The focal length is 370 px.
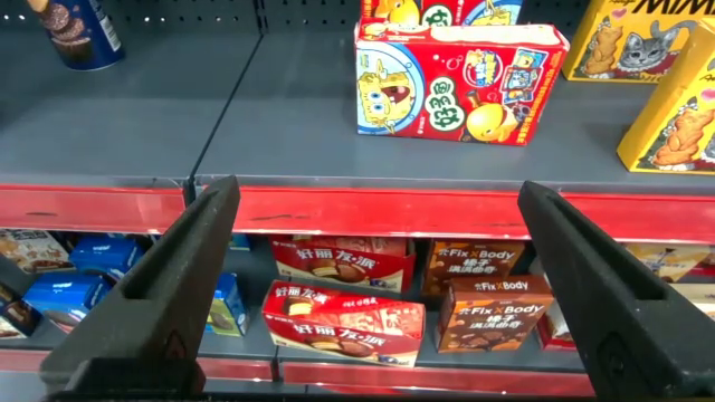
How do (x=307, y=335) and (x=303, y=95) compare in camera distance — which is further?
(x=307, y=335)

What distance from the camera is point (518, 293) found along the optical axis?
0.62m

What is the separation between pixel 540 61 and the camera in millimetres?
284

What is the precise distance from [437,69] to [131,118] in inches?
11.73

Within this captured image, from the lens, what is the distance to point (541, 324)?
72.3cm

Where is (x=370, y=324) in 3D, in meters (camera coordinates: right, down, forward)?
(0.029, 0.219, 0.623)

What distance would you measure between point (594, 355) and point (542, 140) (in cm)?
30.2

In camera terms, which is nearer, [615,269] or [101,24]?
[615,269]

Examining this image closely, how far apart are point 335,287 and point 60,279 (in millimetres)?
497

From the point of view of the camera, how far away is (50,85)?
16.06 inches

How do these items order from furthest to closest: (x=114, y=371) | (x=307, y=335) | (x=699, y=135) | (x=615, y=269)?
(x=307, y=335) > (x=699, y=135) > (x=615, y=269) > (x=114, y=371)

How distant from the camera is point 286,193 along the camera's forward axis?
1.034ft

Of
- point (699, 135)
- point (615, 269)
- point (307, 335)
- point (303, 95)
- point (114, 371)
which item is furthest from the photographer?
point (307, 335)

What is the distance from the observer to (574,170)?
315 millimetres

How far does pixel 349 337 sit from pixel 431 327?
0.630 feet

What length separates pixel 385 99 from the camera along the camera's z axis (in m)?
0.32

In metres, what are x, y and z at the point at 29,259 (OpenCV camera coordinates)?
(-0.566, 0.111, 0.634)

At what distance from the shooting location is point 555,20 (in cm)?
52.1

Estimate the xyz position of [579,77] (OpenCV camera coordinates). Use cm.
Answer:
(26.8, -14.1, 42.7)

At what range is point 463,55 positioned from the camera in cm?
28.6

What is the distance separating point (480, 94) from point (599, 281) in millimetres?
255

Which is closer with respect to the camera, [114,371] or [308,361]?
[114,371]

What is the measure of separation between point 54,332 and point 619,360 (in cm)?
89.0
